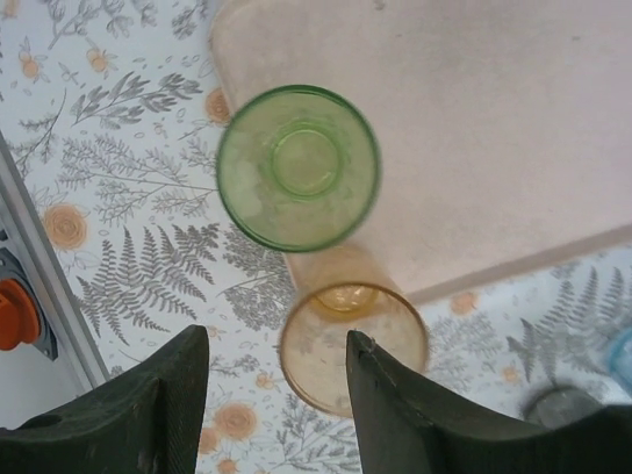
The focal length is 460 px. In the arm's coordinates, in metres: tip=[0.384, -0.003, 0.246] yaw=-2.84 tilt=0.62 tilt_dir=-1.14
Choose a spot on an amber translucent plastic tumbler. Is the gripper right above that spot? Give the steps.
Amber translucent plastic tumbler: at (314, 350)
Going straight down, the gripper lands at: (305, 229)
Gap right in the picture: about 0.010 m
Gap up in the picture: about -0.058 m
Picture right, in the arm's axes = (cos(yaw), sin(yaw)) = (cos(-2.84), sin(-2.84)) = (-0.955, -0.297)
Picture up, in the arm's axes = (-sin(yaw), cos(yaw)) = (0.297, -0.955)
Move = gap right * picture right + gap up * picture up = 0.010 * (-0.955, -0.297) + (-0.058) * (0.297, -0.955) = (-0.027, 0.052) m
Target = tip + move = (0.384, -0.003) + (-0.027, 0.052) = (0.357, 0.049) m
Distance to move = sqrt((-0.027)^2 + 0.052^2) = 0.059 m
Lined up (within 0.02 m)? 0.059 >= 0.02, so no
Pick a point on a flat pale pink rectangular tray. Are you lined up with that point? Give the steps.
Flat pale pink rectangular tray: at (486, 139)
Going straight down, the gripper lands at: (305, 229)
Gap right in the picture: about 0.137 m
Gap up in the picture: about 0.070 m
Picture right, in the arm's axes = (cos(yaw), sin(yaw)) = (cos(-2.84), sin(-2.84)) = (-0.955, -0.297)
Picture up, in the arm's axes = (-sin(yaw), cos(yaw)) = (0.297, -0.955)
Move = gap right * picture right + gap up * picture up = 0.137 * (-0.955, -0.297) + 0.070 * (0.297, -0.955) = (-0.110, -0.108) m
Target = tip + move = (0.384, -0.003) + (-0.110, -0.108) = (0.274, -0.111) m
Distance to move = sqrt((-0.110)^2 + (-0.108)^2) = 0.154 m
Lined up (within 0.02 m)? 0.154 >= 0.02, so no
